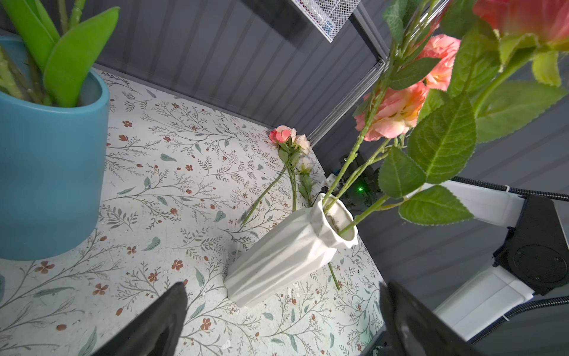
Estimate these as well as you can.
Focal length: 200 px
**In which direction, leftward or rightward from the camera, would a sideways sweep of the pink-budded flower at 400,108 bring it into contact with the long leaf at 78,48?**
leftward

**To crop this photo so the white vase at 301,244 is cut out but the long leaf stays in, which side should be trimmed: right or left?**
right

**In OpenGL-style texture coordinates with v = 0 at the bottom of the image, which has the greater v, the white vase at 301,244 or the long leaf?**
the long leaf

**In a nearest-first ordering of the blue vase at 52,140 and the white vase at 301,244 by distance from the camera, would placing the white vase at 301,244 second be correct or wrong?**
correct

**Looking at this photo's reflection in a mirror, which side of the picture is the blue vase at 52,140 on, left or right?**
right

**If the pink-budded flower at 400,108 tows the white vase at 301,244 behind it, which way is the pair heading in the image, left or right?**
right

